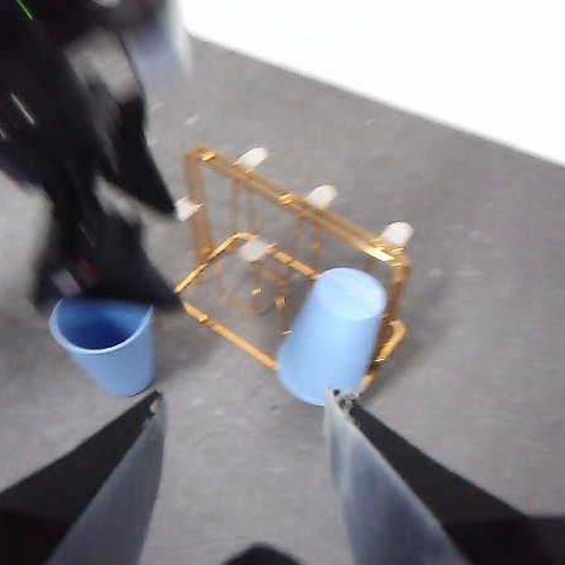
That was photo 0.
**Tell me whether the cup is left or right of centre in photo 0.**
left

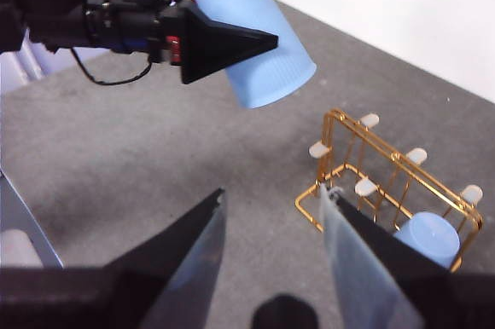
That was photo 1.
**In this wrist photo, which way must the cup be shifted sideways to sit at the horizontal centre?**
left

